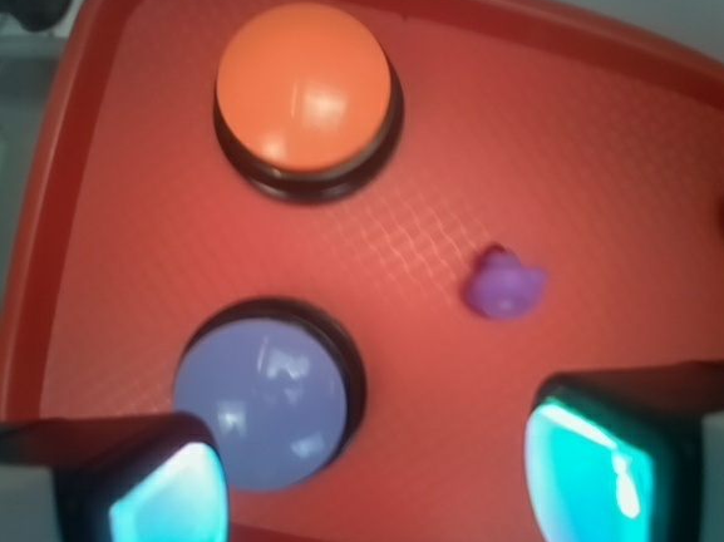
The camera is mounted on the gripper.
From the image, the width of the small purple toy is estimated at 2.9 cm.
The orange domed button has a depth from the camera of 16.2 cm.
In camera coordinates, the small purple toy has a depth of 17.6 cm.
